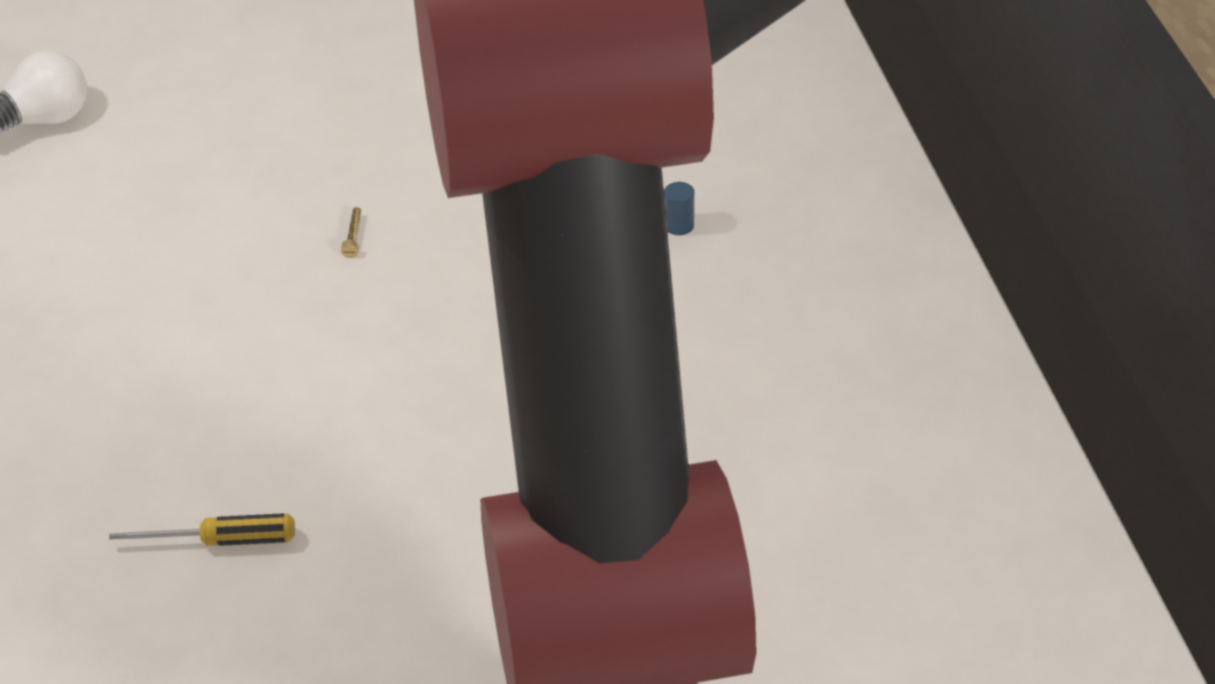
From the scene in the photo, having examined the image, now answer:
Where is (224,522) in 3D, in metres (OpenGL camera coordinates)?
(-0.219, -0.104, -1.251)

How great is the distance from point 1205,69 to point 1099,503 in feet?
5.083

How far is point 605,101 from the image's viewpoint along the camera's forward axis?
0.868 meters

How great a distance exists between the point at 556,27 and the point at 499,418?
500 millimetres

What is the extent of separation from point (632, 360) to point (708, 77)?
12.8 cm

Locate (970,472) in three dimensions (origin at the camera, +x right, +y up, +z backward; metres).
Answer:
(0.214, -0.077, -1.290)

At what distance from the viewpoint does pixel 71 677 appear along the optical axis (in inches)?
47.12

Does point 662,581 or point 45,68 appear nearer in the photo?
point 662,581

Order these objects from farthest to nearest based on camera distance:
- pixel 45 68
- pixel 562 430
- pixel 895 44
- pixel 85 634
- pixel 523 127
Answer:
1. pixel 895 44
2. pixel 45 68
3. pixel 85 634
4. pixel 562 430
5. pixel 523 127

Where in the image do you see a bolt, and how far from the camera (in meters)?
(351, 242), 1.425 meters

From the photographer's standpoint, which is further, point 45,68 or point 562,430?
point 45,68

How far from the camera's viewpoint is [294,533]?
1259 mm

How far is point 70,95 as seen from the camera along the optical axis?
1.506 metres

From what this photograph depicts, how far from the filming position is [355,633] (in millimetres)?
1215

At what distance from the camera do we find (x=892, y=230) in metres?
1.440

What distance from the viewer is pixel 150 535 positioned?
49.38 inches

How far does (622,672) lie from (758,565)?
291 mm

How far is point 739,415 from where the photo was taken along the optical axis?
52.19 inches
